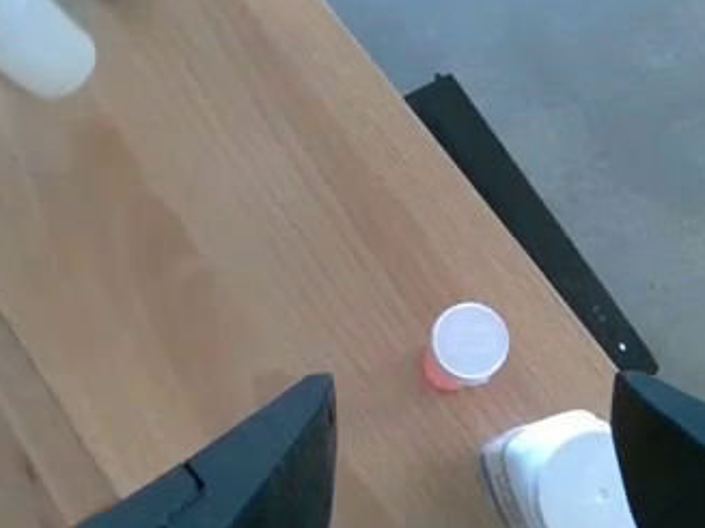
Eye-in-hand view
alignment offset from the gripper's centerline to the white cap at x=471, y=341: right 0.7 cm, down 4.7 cm
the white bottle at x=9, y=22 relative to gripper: left 15.8 cm, up 5.5 cm, forward 16.8 cm
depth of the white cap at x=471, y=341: 23.8 cm
